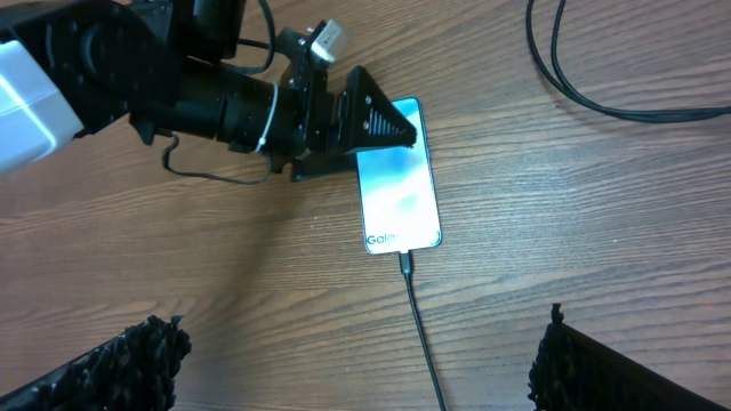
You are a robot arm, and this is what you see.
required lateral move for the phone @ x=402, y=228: right
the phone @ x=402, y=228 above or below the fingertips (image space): above
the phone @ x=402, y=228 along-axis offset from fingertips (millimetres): 260
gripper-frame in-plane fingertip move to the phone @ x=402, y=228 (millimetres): 39 right / 108 down
